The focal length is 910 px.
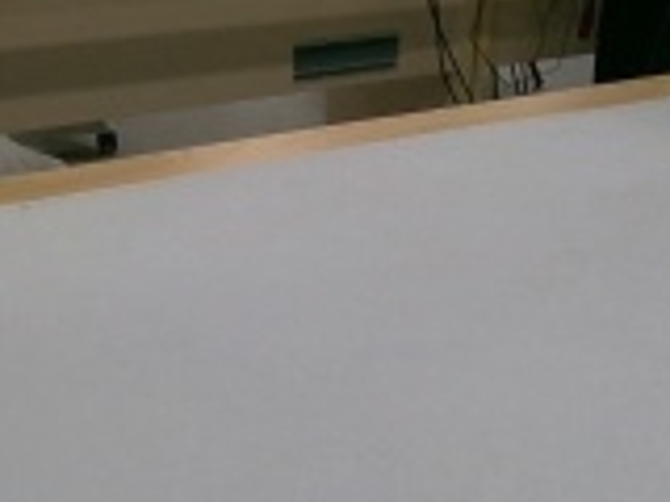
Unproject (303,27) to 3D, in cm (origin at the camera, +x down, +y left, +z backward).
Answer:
(-38.6, 5.8, -161.6)

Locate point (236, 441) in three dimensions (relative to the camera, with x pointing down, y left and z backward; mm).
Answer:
(58, 30, -274)

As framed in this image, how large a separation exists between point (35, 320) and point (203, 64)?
4.173 feet

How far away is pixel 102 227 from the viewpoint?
1.363ft

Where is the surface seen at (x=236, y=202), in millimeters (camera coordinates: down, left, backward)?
(-23, 49, -445)

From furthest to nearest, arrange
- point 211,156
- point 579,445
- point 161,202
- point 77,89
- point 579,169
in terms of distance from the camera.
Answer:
point 77,89 → point 211,156 → point 579,169 → point 161,202 → point 579,445

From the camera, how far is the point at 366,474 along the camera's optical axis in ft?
0.855

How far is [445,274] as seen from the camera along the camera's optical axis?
37.8cm

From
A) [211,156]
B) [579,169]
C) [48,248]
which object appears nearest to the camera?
[48,248]

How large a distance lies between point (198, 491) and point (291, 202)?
215 millimetres

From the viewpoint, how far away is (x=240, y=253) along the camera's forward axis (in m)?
0.394

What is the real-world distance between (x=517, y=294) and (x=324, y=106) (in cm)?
137.2

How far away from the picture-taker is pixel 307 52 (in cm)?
164.0

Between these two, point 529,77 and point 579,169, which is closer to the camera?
point 579,169

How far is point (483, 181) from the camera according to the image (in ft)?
1.548

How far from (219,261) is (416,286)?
8.4 centimetres

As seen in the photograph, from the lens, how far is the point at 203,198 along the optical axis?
44.8 centimetres

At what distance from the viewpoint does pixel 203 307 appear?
35.0 cm

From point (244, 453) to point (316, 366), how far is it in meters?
0.054

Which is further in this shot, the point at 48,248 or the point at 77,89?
the point at 77,89

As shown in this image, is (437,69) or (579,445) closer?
(579,445)

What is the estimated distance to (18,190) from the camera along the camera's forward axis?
50.9 cm
